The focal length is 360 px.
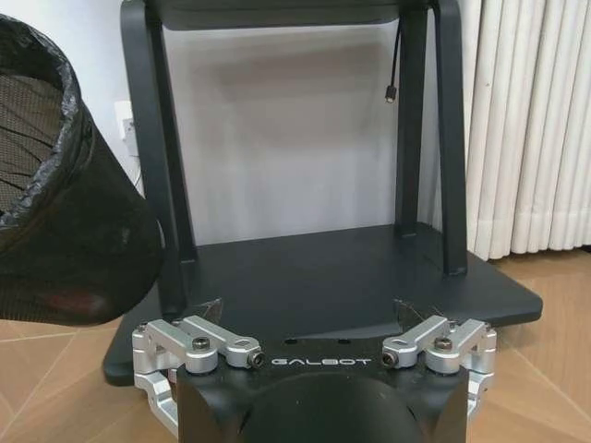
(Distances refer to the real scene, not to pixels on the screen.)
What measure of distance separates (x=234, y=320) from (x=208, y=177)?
0.419 m

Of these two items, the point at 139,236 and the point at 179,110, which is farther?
the point at 179,110

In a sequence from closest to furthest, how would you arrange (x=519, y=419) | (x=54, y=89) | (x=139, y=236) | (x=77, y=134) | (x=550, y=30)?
(x=77, y=134) < (x=54, y=89) < (x=139, y=236) < (x=519, y=419) < (x=550, y=30)

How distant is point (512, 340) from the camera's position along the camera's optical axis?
62.8 centimetres

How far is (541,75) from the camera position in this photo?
2.460 ft

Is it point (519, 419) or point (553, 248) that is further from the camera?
point (553, 248)

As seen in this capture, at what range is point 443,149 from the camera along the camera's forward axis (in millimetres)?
635

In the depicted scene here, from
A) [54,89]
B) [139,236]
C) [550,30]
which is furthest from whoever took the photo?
[550,30]

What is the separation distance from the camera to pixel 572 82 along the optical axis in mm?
759

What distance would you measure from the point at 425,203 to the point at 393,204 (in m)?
0.079

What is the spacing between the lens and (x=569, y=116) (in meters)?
0.782

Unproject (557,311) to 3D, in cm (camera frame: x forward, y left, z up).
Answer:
(69.9, -51.8, -17.2)

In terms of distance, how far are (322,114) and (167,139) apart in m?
0.370

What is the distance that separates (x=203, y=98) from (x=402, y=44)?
1.472 ft

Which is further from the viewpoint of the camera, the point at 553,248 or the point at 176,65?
the point at 553,248

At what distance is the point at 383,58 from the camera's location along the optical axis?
0.845 meters

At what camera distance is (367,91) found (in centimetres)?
86.4

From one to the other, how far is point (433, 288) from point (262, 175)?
47.7 cm

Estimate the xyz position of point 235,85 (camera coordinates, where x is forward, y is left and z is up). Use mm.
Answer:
(826, 130, 317)

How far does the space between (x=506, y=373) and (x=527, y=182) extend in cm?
46.8

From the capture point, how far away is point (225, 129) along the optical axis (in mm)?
855

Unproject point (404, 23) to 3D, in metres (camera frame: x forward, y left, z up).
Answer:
(0.732, -0.231, 0.409)

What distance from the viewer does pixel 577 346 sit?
1.985 feet
